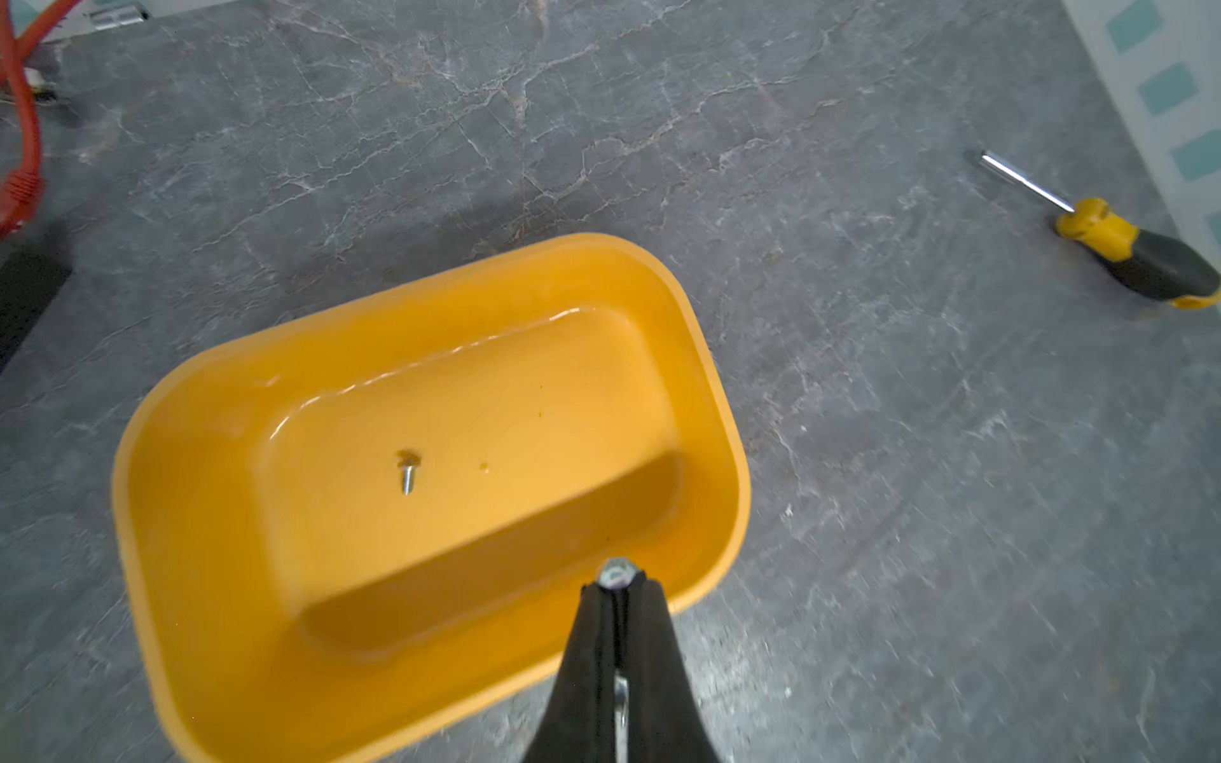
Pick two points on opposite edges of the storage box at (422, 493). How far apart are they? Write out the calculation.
Real span ~ 16.8 cm
Edge pixels: (359, 300), (491, 704)
Apparent span = sqrt((491 - 359)**2 + (704 - 300)**2) = 425 px
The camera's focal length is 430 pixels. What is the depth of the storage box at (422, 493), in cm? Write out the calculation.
Depth = focal length * real span / apparent span = 430 * 16.8 / 425 = 17.0 cm
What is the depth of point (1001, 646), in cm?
26.5
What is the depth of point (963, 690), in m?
0.258
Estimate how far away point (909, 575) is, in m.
0.264
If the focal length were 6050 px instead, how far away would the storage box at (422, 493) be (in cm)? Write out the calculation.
Depth = focal length * real span / apparent span = 6050 * 16.8 / 425 = 239.2 cm
